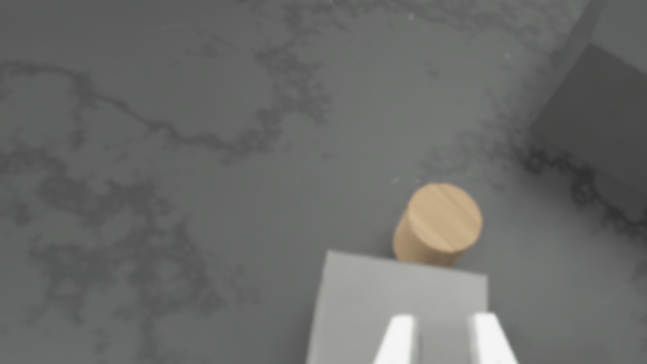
nearest pick (the cylinder at (x=436, y=227), the cube at (x=359, y=337)) ... the cube
sensor-to-spot at pixel (x=68, y=72) distance ... 23.9 cm
distance from camera to the spot at pixel (x=246, y=235) ... 20.6 cm
line length the spot at pixel (x=272, y=333) to the cube at (x=359, y=337) ... 5.9 cm
lens-to-spot at pixel (x=572, y=225) distance ... 22.1 cm
true distance the spot at pixel (x=177, y=66) to the cylinder at (x=436, y=227) ... 13.9 cm
the spot at pixel (x=450, y=144) depth (from camera) ... 24.0 cm
